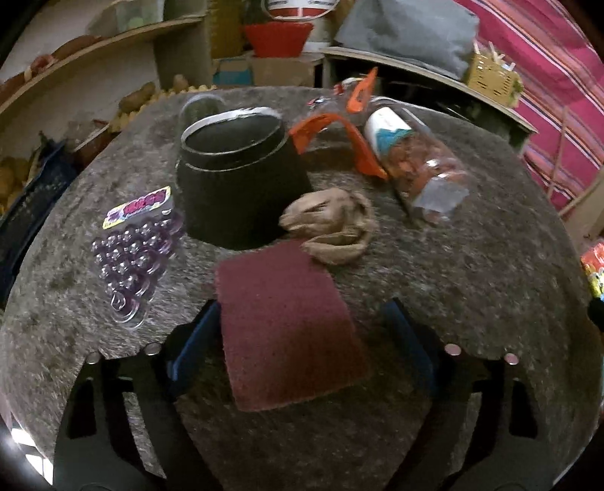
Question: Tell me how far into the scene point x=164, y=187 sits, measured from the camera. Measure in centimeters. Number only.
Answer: 18.0

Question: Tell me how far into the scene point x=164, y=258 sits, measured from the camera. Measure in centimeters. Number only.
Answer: 13.5

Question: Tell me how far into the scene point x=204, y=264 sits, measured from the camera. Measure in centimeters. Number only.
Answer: 13.5

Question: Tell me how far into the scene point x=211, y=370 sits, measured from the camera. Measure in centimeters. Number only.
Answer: 9.6

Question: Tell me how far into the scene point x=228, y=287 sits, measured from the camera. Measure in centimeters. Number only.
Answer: 11.2

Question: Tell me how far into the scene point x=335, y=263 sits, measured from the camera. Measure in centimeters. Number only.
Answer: 11.7

